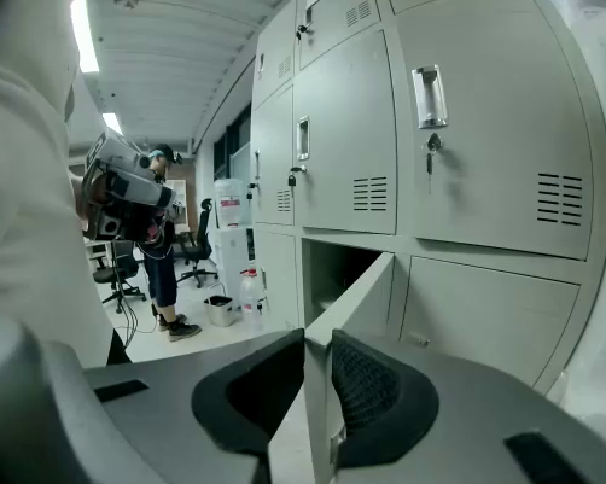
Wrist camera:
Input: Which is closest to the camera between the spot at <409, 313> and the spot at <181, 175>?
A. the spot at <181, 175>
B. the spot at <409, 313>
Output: B
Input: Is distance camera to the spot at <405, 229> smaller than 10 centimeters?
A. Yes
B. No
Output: B
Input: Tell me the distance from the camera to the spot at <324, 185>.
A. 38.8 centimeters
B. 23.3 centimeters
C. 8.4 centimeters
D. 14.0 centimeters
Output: A
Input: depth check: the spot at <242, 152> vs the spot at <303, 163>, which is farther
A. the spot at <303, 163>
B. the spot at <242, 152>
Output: B
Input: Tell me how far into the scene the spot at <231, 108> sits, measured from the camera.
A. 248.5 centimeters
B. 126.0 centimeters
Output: A
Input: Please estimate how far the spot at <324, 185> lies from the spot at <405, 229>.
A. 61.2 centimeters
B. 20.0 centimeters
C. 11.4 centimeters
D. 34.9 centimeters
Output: B
